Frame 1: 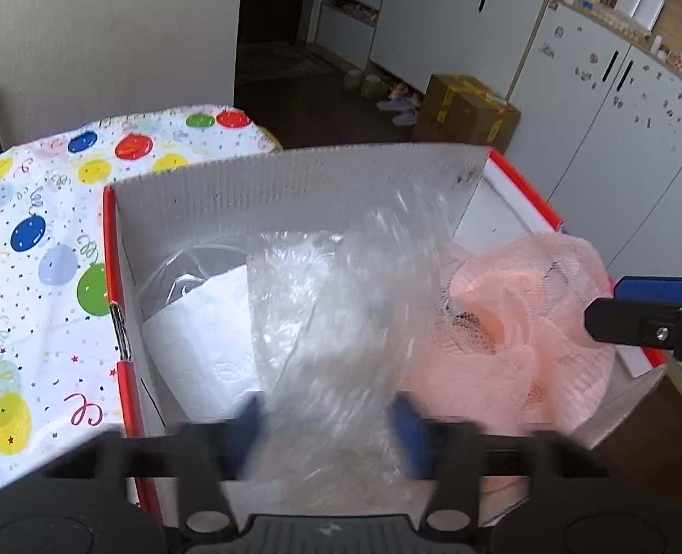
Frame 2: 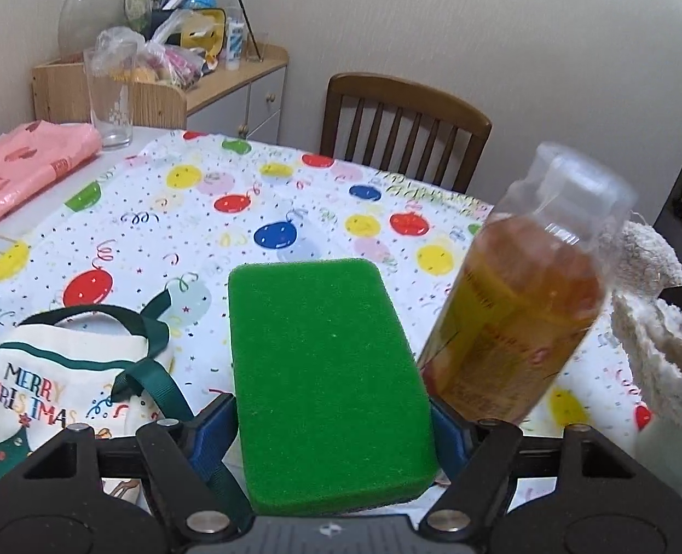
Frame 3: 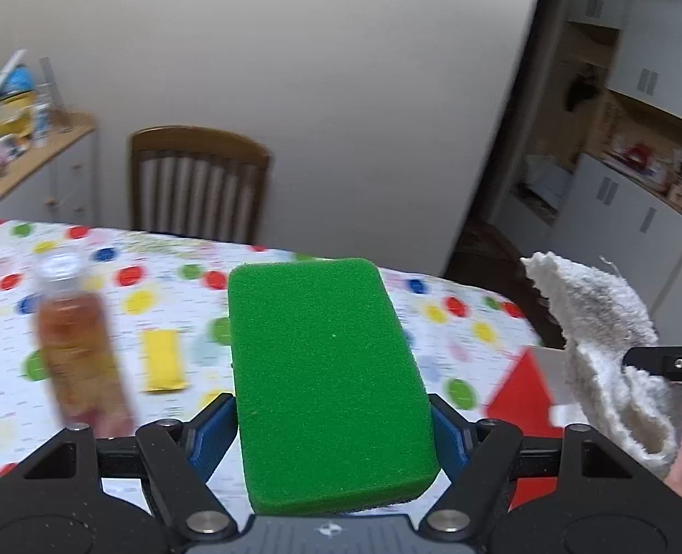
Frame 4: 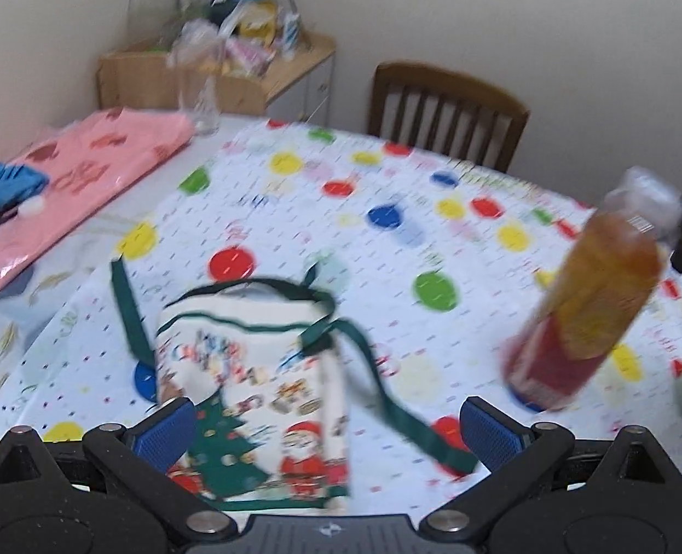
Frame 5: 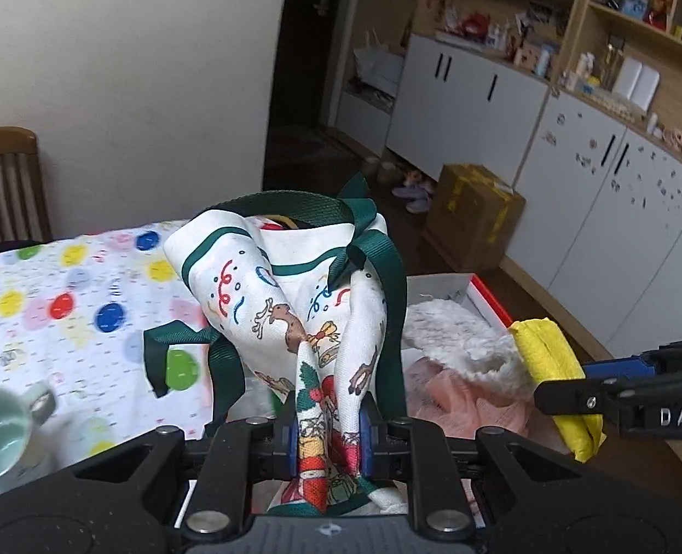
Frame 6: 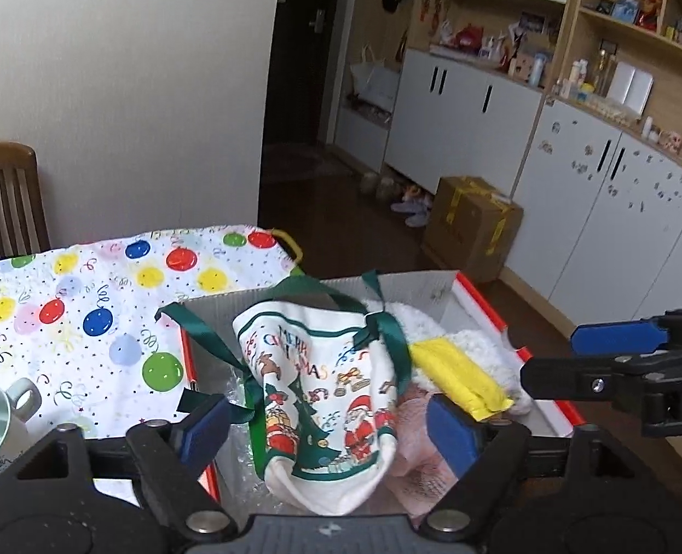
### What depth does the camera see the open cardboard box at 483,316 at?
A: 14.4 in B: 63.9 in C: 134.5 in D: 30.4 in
A

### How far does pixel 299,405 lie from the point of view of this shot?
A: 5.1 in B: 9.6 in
B

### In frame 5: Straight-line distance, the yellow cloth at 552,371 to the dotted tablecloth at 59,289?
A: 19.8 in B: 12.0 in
A

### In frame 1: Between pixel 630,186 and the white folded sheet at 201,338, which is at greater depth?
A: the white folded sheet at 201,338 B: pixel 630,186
B

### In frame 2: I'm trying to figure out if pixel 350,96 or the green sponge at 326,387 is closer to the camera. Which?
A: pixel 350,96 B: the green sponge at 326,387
B

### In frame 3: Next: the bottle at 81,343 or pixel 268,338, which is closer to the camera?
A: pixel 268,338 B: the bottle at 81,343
A

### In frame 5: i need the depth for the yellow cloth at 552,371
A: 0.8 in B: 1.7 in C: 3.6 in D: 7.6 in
D

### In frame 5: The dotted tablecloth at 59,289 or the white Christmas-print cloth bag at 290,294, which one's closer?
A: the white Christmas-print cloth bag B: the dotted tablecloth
A

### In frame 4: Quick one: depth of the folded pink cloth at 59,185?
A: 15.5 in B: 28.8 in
A

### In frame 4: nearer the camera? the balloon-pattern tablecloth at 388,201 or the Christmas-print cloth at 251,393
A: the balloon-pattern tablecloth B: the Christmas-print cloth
B

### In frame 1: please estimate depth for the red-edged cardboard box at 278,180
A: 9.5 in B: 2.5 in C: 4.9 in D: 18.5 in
A

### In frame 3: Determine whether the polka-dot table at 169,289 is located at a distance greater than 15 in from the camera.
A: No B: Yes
B

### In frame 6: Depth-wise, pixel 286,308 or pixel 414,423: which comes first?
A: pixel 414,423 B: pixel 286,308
A

